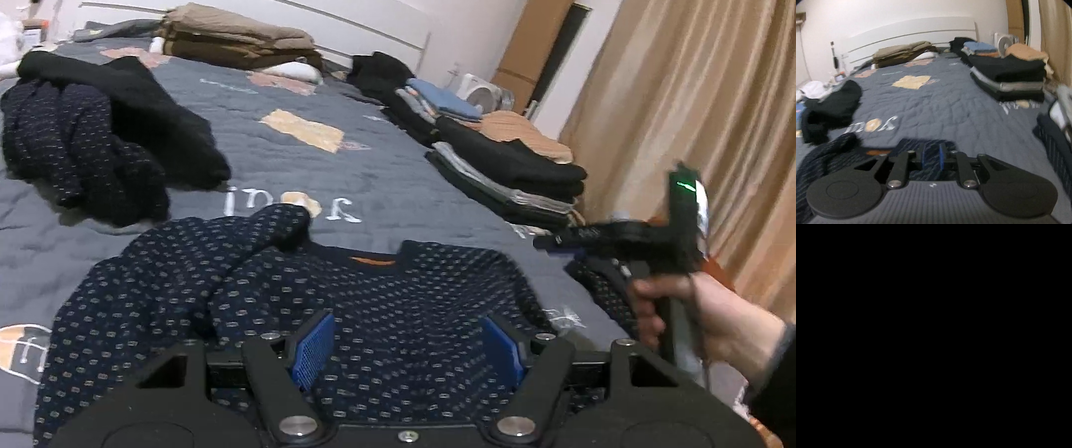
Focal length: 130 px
From where the picture was taken, the stacks located at (x=1008, y=76) is about 0.370 meters away.
From the lens, the sweater located at (x=835, y=155) is about 0.253 meters away.
Looking through the camera, the small fan located at (x=1005, y=45) is about 1.155 meters away.
Of point (x=1023, y=111) and point (x=998, y=100), the one farther from the camera is point (x=998, y=100).
From the lens, point (x=905, y=87) is about 0.636 meters away.
Seen from the camera, point (x=828, y=87) lies at a depth of 0.906 meters.
